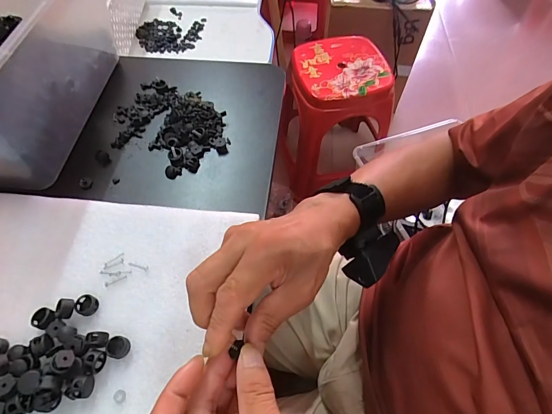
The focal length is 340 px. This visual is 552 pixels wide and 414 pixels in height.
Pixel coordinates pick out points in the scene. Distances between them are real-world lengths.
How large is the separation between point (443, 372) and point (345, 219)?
0.145 m

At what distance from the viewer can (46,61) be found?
35.0 centimetres

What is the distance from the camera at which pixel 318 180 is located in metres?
1.136

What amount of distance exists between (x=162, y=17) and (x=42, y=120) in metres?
0.523

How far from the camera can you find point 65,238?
339 mm

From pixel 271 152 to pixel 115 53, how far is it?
0.300 meters

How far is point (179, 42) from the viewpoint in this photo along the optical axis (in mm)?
702

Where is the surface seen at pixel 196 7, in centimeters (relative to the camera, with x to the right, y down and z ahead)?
(-17.8, -44.8, 77.2)

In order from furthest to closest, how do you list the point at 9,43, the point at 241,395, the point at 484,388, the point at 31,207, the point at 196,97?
the point at 196,97
the point at 31,207
the point at 9,43
the point at 484,388
the point at 241,395

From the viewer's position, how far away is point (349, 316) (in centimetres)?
44.5

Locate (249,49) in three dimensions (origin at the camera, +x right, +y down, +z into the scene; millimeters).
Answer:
(-58, -339, 737)

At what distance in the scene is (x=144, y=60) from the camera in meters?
0.511

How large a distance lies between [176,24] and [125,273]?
62.4 centimetres

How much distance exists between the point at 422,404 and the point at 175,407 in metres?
0.208

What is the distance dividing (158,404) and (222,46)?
27.27 inches

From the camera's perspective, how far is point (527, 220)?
0.859ft

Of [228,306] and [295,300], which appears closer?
[228,306]

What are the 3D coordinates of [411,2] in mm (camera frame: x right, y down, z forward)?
(459, -692, 1161)

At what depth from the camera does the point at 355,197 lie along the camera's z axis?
0.309 m

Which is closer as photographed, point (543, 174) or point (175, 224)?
point (543, 174)

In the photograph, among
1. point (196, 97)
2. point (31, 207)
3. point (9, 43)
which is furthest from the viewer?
point (196, 97)

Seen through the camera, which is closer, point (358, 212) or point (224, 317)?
point (224, 317)

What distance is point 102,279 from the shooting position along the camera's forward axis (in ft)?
1.036
